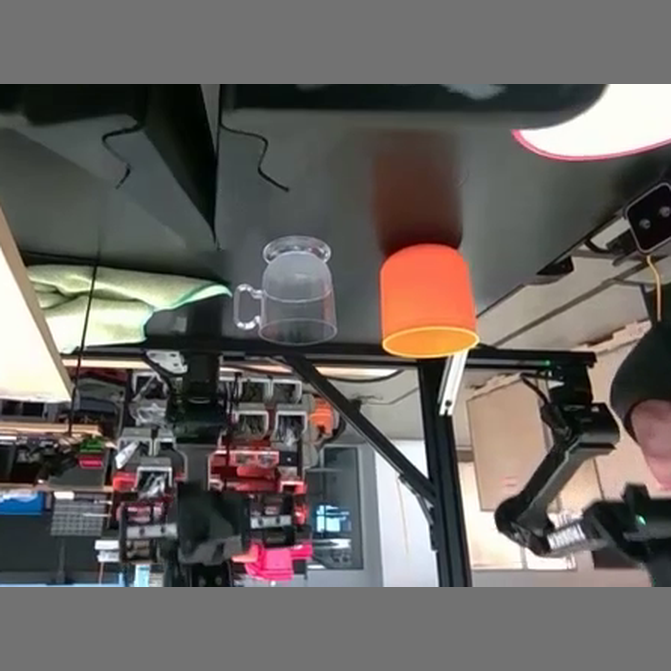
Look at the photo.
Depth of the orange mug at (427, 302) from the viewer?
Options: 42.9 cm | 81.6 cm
42.9 cm
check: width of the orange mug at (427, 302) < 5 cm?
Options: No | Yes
No
